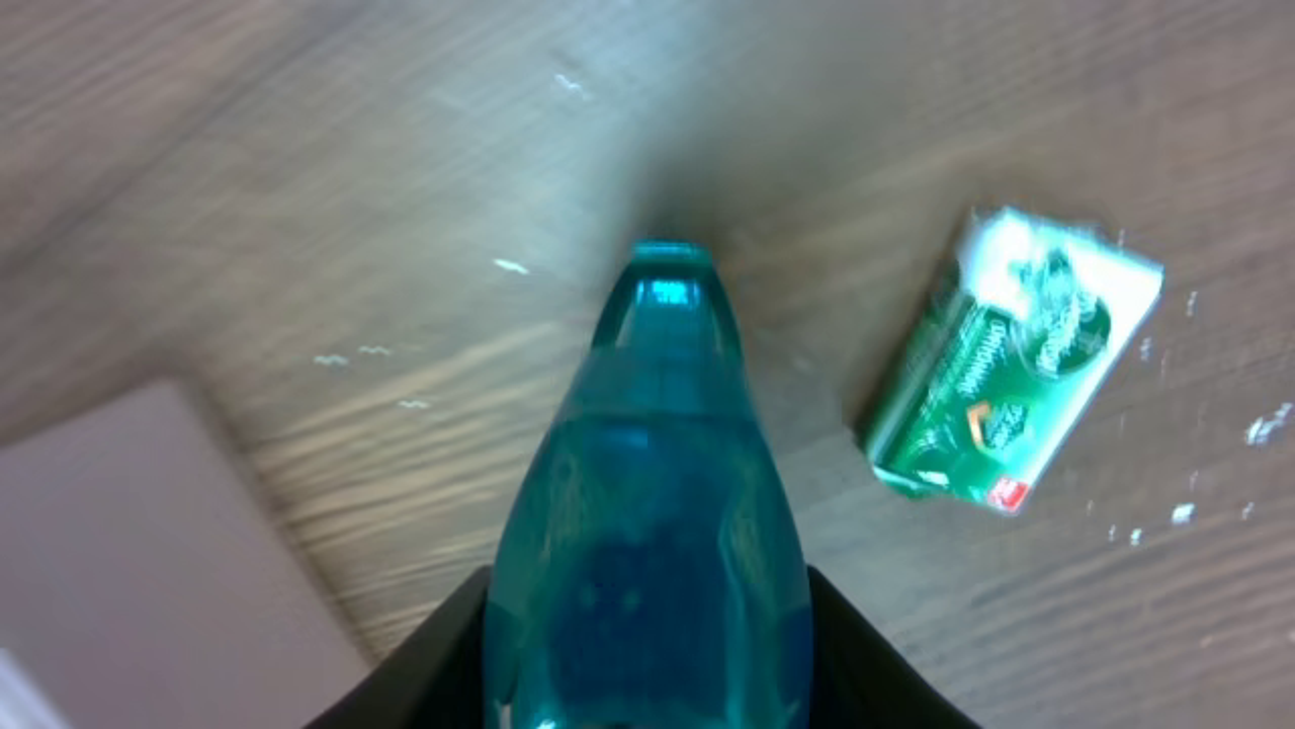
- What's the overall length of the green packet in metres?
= 0.092
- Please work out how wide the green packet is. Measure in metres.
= 0.055
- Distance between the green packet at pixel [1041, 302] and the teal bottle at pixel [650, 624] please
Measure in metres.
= 0.180
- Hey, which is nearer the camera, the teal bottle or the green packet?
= teal bottle
